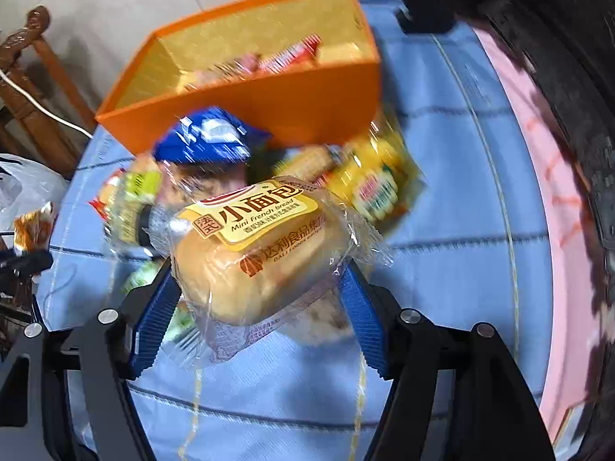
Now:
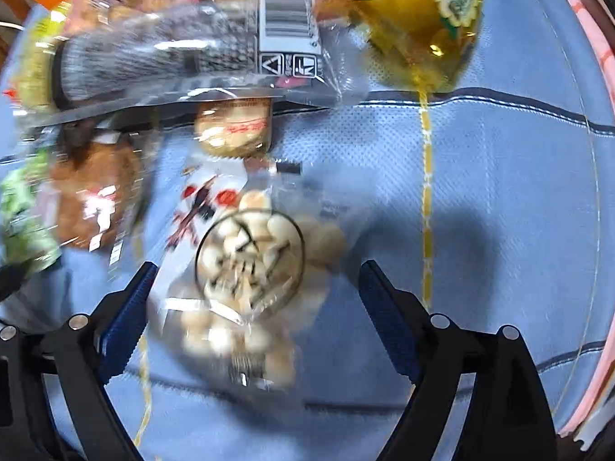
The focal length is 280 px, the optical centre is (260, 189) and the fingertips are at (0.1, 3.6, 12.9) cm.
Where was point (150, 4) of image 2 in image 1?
[218, 192]
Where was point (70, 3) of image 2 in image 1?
[159, 170]
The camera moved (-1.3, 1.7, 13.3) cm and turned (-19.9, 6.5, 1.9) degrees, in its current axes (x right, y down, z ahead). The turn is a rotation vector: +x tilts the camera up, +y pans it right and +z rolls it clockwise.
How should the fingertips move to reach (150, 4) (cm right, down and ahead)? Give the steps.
Match in image 1: (218, 192)
Lens distortion: too large to triangulate
Depth ≈ 11.7 cm
Right of the camera ≈ -5.9 cm
Down from the camera ≈ -9.9 cm
From the fingertips = (right, down, depth) − fingertips = (-5.9, -9.9, 11.7) − (0.1, 3.6, 12.9) = (-6.0, -13.5, -1.2) cm
Between the fingers? no
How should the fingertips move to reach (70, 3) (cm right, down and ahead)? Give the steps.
Match in image 1: (159, 170)
Lens distortion: too large to triangulate
Depth ≈ 12.3 cm
Right of the camera ≈ -12.8 cm
Down from the camera ≈ -12.5 cm
From the fingertips = (right, down, depth) − fingertips = (-12.8, -12.5, 12.3) − (0.1, 3.6, 12.9) = (-12.9, -16.1, -0.6) cm
Between the fingers? no
